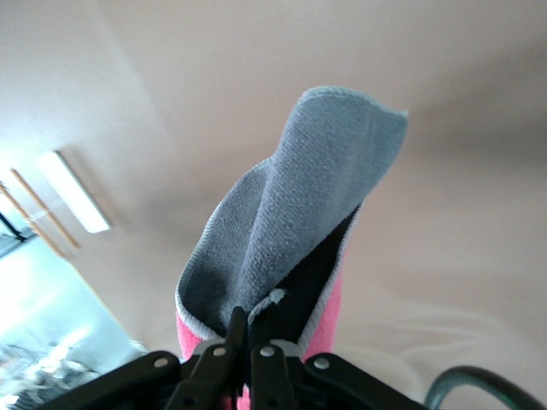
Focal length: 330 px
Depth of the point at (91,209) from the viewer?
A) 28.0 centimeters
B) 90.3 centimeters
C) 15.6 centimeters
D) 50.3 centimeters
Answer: B
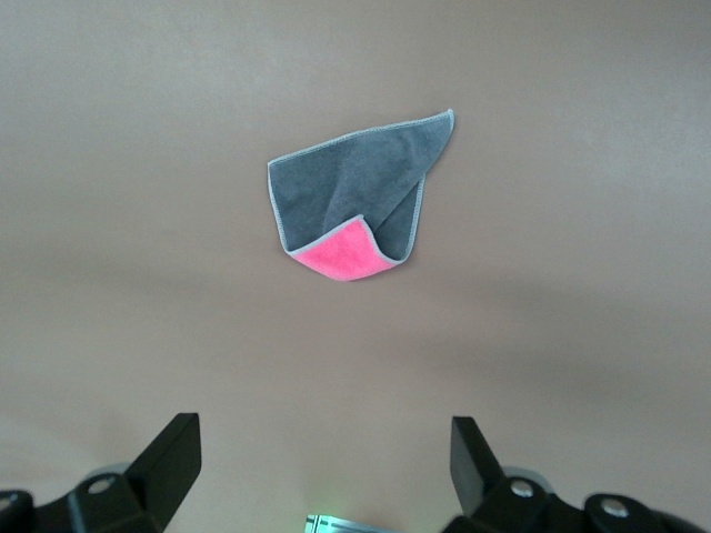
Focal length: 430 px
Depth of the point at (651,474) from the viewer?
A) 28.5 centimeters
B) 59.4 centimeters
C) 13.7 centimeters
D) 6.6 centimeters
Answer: B
